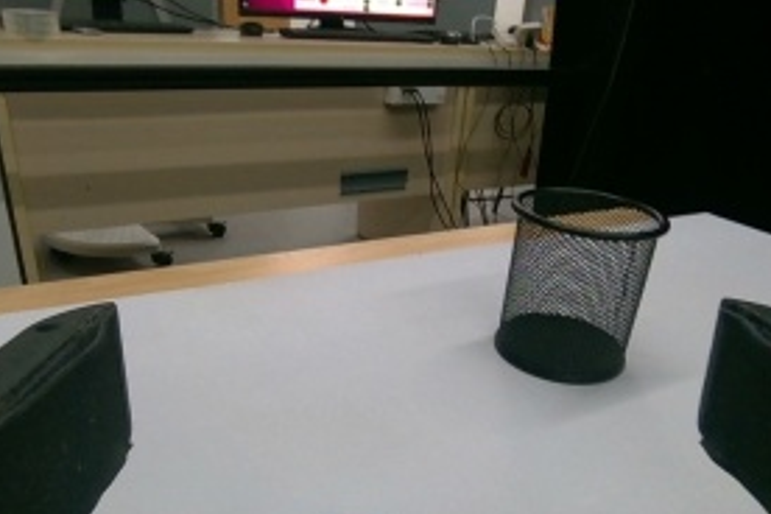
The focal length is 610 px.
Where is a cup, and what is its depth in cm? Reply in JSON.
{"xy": [590, 233], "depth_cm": 32.7}
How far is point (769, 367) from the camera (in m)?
0.078
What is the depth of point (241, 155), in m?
1.510
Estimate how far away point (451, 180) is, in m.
1.765
